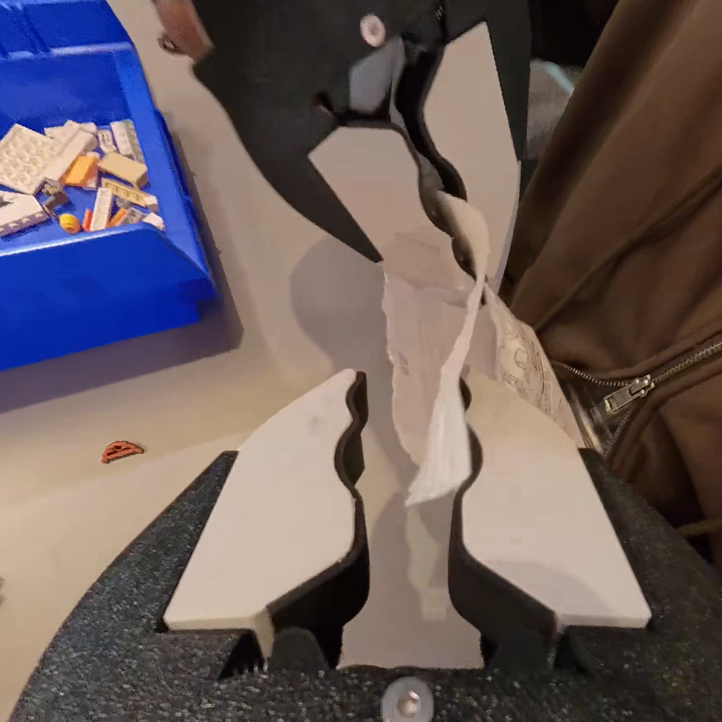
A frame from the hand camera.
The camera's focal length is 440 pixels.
less depth (the spot at pixel column 521, row 249 vs the blue bin at column 57, row 307):
The blue bin at column 57, row 307.
the spot at pixel column 306, row 426 z distance from camera:
101 millimeters.
point-to-point distance the spot at pixel column 212, row 143–the grey table at column 57, row 506:
287 millimeters.
